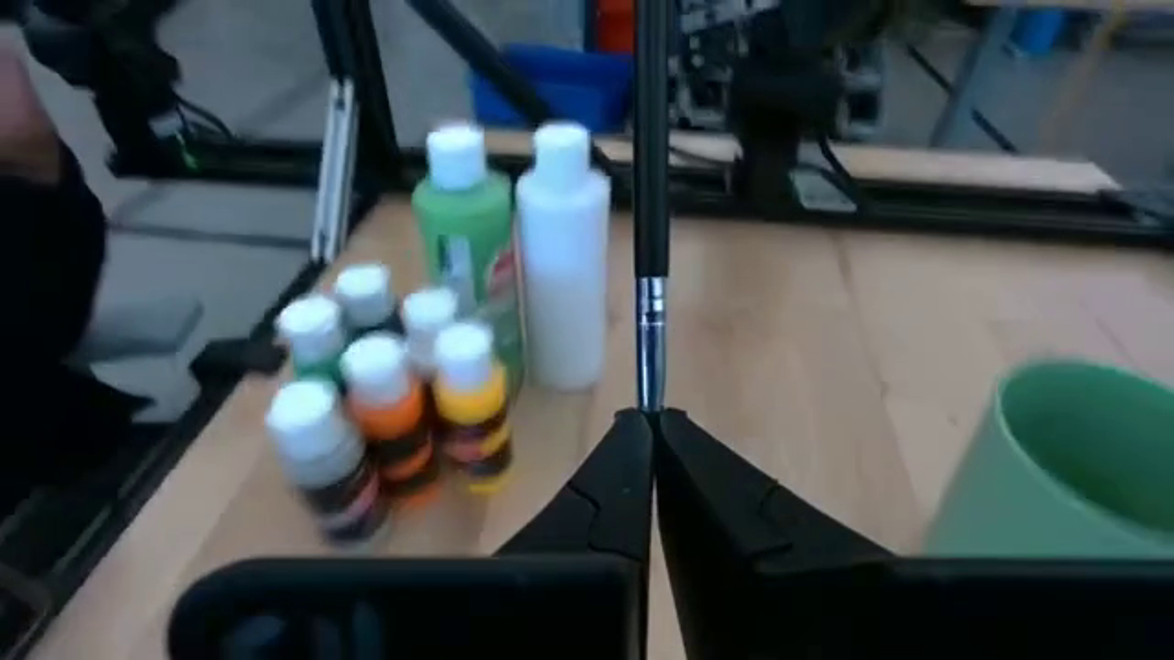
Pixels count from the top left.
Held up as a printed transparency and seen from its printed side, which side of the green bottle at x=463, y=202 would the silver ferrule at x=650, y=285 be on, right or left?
right
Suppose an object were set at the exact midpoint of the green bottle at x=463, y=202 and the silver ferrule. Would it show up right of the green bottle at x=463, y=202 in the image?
yes
